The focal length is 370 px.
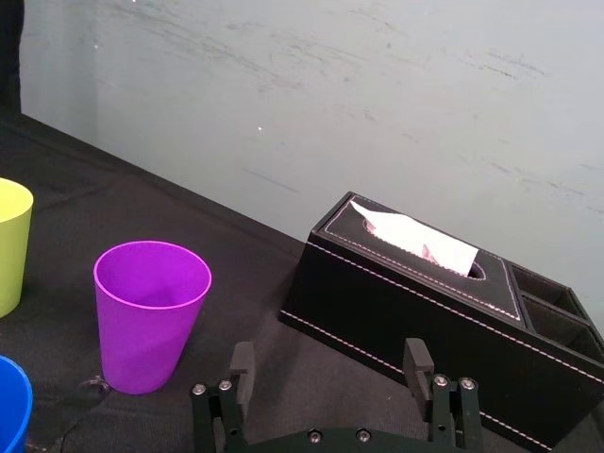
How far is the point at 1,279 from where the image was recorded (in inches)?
9.11

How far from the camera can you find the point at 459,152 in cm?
60.7

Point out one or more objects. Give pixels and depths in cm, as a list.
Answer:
- purple cup [150, 311]: 18.8 cm

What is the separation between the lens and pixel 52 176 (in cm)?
42.1

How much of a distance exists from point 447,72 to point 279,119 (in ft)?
0.971

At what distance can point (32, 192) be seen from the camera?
38.4 centimetres

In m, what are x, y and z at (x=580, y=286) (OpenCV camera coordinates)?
(0.466, 0.091, 0.623)

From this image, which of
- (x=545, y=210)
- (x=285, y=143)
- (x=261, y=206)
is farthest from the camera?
(x=261, y=206)

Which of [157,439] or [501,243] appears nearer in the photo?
[157,439]

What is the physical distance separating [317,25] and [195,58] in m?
0.248

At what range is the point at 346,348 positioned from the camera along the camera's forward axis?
0.317 m

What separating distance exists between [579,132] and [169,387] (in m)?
0.632

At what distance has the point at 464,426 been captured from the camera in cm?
13.4

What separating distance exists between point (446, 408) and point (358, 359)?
0.182 m

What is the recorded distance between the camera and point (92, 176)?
44.6cm

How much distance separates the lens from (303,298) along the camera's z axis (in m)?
0.315

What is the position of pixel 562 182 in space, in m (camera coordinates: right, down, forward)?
(0.401, -0.078, 0.575)

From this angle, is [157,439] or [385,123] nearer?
[157,439]
